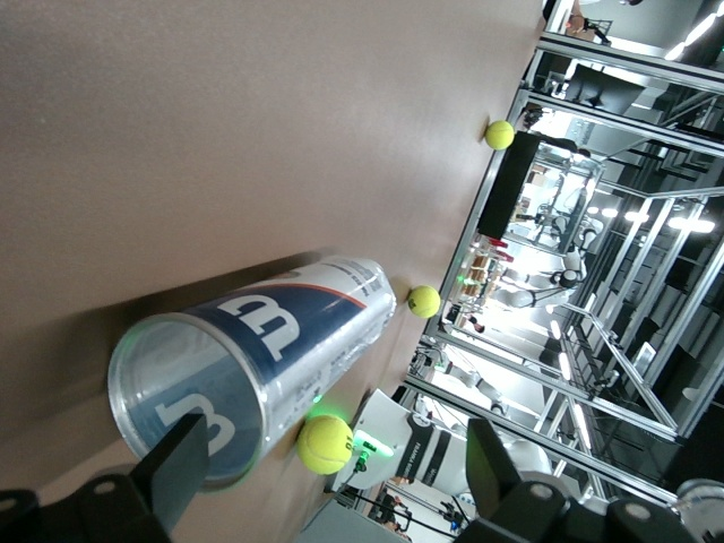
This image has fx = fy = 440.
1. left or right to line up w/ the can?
Left
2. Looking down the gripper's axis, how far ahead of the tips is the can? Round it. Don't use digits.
One centimetre
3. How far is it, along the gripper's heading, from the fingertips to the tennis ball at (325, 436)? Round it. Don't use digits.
Thirty-two centimetres
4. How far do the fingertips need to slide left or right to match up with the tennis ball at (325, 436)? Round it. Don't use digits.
Four centimetres left
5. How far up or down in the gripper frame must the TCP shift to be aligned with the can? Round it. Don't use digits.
Three centimetres up
